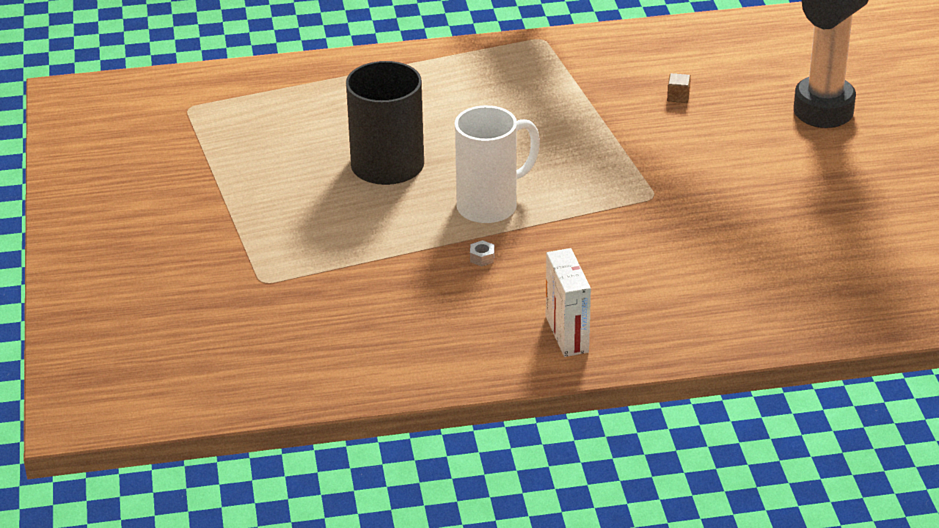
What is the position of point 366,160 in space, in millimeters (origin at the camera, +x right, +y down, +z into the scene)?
(-118, -119, 2370)

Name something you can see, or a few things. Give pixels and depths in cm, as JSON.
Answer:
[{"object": "nut", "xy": [482, 253], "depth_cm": 225.8}, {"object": "cube", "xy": [678, 88], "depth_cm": 249.8}]

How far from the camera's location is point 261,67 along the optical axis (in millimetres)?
2588

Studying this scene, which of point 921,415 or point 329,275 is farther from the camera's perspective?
point 921,415

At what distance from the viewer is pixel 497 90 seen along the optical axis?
8.322 ft

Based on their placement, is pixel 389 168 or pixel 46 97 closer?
pixel 389 168

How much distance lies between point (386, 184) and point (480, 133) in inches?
5.23

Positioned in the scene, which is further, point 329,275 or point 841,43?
point 841,43

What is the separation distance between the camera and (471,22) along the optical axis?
14.615 feet

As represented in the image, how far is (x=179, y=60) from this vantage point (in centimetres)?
435.0

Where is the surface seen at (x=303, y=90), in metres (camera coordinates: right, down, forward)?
(-0.204, -0.213, 2.543)

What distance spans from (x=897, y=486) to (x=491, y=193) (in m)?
1.288

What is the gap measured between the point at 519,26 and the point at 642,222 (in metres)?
2.168

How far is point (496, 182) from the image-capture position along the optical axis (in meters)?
2.291

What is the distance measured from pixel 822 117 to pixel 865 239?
0.713ft

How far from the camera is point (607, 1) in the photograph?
14.812 feet

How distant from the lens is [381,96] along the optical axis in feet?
7.899

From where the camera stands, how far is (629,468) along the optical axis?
3.355 metres
